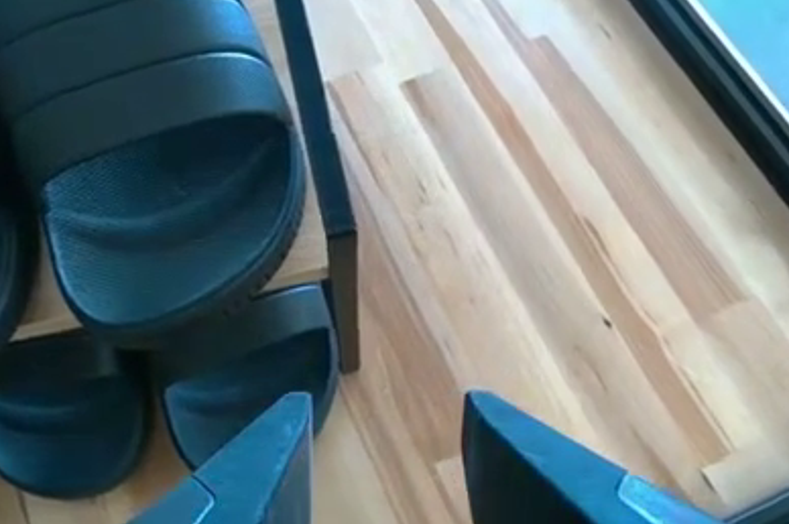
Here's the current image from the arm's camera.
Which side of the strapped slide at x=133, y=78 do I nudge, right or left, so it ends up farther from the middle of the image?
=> right
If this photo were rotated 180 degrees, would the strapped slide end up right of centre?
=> yes
